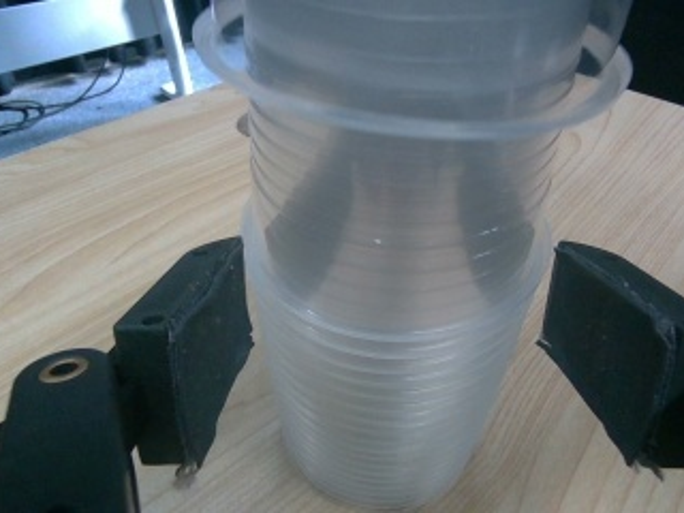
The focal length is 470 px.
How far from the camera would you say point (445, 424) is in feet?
0.379

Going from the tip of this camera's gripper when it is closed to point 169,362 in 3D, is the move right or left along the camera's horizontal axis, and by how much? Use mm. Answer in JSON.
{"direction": "left", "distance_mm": 38}

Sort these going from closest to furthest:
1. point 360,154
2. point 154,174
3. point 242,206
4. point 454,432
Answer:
point 360,154, point 454,432, point 242,206, point 154,174

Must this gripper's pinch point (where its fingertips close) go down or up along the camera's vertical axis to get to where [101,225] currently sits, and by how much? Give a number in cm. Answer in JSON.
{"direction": "up", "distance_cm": 2.5}

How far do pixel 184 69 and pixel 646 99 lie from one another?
5.005 ft

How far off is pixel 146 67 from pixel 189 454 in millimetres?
2158

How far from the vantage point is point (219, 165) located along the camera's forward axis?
0.301 metres

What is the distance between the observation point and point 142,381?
70mm

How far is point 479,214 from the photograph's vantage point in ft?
0.261

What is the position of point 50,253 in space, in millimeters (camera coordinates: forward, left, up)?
(241, 150, 2)

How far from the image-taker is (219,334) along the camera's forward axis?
0.085 m

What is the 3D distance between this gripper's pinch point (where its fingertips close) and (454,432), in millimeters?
44

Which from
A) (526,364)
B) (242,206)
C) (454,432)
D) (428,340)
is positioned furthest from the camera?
(242,206)

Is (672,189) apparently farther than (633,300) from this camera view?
Yes

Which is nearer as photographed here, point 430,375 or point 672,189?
point 430,375

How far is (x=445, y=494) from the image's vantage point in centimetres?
15.2

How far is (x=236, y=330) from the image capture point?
0.094 meters

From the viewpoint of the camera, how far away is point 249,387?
7.18 inches

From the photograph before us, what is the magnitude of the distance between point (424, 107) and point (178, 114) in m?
0.327

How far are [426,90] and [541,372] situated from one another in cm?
15.5

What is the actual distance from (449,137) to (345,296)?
0.120ft

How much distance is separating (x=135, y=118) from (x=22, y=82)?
1.905m

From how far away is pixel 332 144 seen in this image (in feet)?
0.237

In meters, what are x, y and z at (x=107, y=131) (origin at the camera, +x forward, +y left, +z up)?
(0.332, 0.166, 0.089)

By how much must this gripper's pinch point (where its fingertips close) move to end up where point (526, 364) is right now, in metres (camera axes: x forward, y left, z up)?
(0.075, -0.063, -0.037)

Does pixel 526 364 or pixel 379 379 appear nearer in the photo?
pixel 379 379

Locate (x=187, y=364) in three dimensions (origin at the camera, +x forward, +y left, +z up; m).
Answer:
(0.073, 0.024, -0.017)
